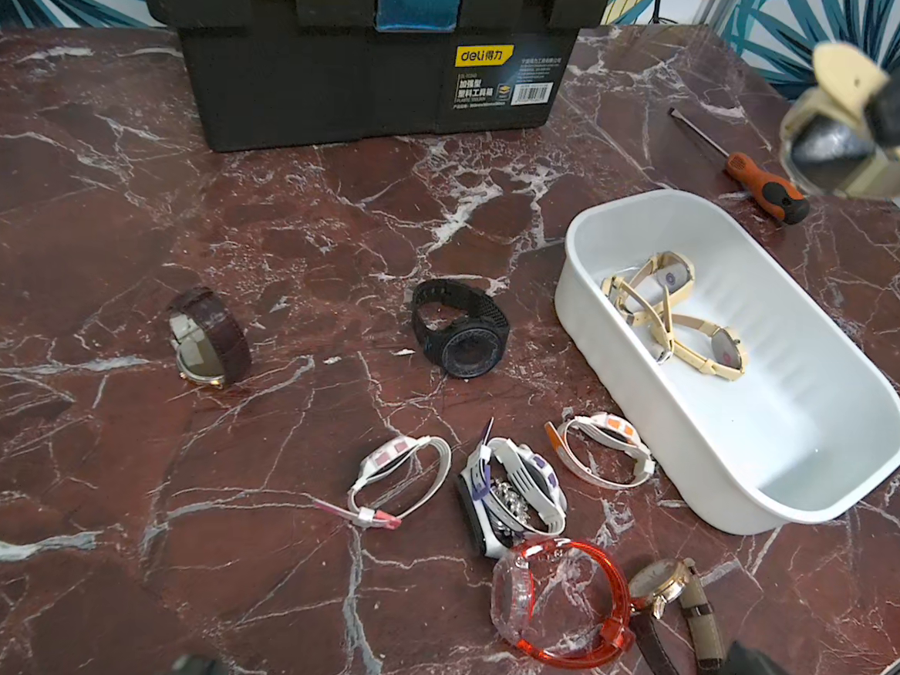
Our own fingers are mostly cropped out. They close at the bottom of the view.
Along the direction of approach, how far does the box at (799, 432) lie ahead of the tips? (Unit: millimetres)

Around 278 millimetres

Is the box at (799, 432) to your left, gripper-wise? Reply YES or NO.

NO

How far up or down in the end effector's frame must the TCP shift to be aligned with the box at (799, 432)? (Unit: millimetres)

Down by 127 millimetres

